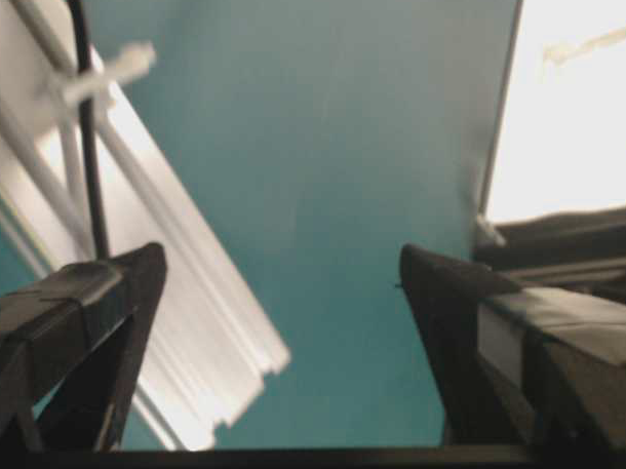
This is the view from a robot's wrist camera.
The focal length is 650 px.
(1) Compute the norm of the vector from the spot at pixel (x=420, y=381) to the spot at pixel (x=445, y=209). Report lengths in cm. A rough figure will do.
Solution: Roughly 10 cm in a straight line.
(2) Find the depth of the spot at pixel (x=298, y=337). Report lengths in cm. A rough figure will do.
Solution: Somewhere near 32 cm.
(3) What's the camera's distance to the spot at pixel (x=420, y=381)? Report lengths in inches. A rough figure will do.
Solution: Close to 15 in.
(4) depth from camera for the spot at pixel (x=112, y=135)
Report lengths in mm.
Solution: Estimated at 244 mm.
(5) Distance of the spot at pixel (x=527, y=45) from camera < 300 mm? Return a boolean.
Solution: False
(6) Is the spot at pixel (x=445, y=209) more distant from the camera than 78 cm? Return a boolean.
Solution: False
